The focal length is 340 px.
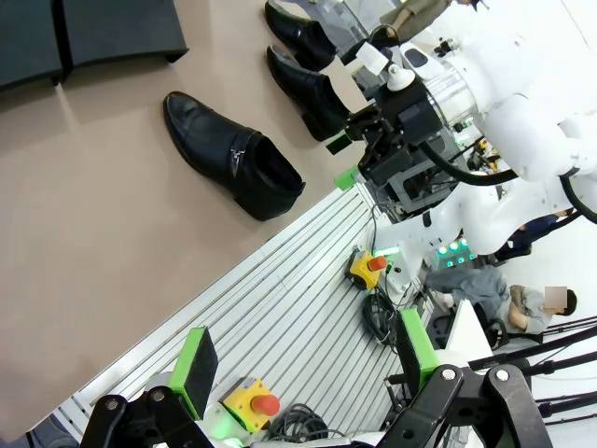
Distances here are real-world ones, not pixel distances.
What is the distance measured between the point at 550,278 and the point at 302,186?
3237 mm

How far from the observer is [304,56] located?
32.40 inches

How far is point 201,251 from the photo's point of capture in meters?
0.48

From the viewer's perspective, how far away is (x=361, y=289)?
926mm

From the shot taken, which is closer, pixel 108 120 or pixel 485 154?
pixel 108 120

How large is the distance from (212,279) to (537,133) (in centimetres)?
50.6

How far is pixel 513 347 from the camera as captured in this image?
230.2cm

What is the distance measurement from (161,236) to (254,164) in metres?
0.17

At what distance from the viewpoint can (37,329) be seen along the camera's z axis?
291 millimetres

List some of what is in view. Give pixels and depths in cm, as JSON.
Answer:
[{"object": "stand", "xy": [94, 32], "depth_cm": 36.6}]

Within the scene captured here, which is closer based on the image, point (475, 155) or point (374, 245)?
point (374, 245)

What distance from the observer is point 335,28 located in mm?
3555

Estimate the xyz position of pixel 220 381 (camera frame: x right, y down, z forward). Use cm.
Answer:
(-14.9, 28.1, 57.3)

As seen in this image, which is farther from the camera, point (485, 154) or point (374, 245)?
point (485, 154)

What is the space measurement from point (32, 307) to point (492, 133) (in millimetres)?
638

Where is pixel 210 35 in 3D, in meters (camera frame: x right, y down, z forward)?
(-0.198, -0.423, 0.639)

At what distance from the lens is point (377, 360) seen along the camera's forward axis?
0.89 meters

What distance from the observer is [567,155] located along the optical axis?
1.193 feet
